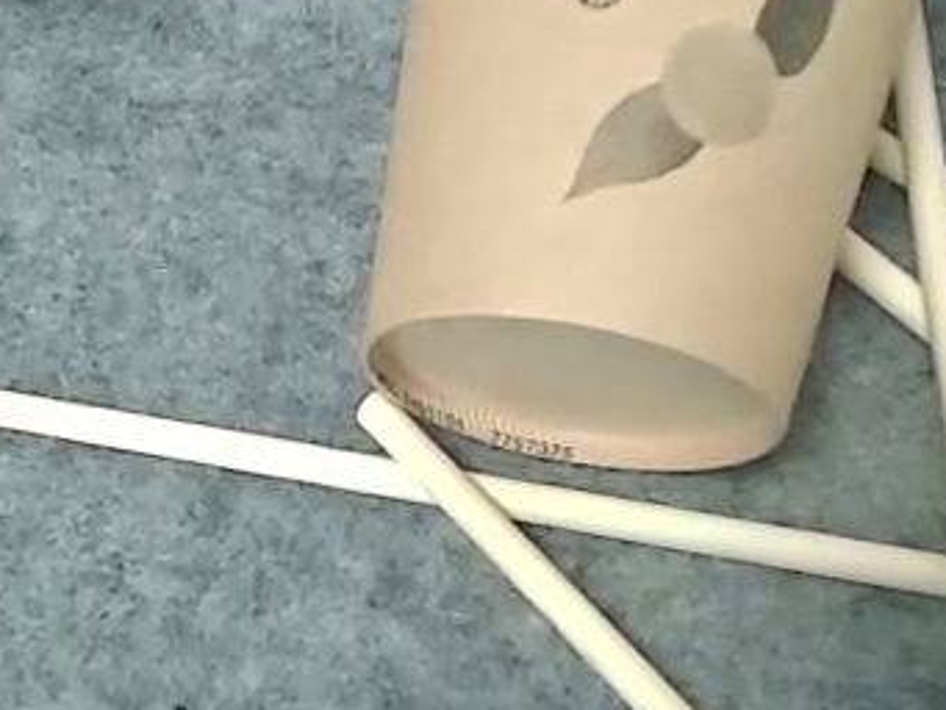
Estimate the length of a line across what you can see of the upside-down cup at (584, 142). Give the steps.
True size ≈ 5.2 cm
Opposite edges: (397, 116), (858, 182)
Size in the image = √((858 - 397)² + (182 - 116)²) = 466 px
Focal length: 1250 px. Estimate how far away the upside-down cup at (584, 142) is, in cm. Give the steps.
Distance = focal length · true size / size in the image = 1250 · 5.2 / 466 = 13.9 cm
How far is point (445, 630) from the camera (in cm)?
16.6
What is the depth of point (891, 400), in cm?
17.5
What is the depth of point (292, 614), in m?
0.168
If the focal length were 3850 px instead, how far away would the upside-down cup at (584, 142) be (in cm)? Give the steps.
Distance = focal length · true size / size in the image = 3850 · 5.2 / 466 = 43.0 cm
